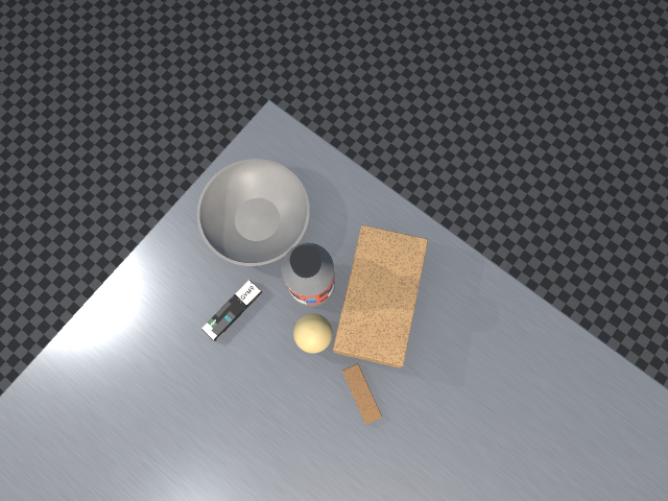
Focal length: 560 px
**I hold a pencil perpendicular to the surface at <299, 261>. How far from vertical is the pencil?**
around 0°

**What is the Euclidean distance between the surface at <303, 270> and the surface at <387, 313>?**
around 11.6 centimetres

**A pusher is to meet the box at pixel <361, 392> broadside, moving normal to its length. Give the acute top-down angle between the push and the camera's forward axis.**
around 66°

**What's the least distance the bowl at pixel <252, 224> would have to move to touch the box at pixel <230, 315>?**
around 1.9 centimetres

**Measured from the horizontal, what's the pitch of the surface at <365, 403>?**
around 0°

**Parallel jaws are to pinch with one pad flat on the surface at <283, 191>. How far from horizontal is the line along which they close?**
around 54°

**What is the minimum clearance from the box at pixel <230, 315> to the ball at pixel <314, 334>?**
around 5.6 centimetres

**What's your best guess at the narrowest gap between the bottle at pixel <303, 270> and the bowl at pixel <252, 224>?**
around 1.1 centimetres

